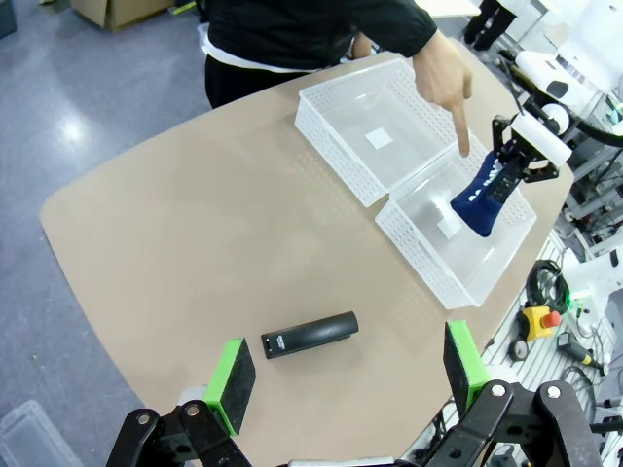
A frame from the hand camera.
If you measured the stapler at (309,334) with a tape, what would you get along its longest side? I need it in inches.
I'd guess 4.7 inches.
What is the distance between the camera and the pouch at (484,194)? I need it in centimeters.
44.8 centimeters from the camera.
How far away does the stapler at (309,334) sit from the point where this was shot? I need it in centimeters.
Close to 41.6 centimeters.
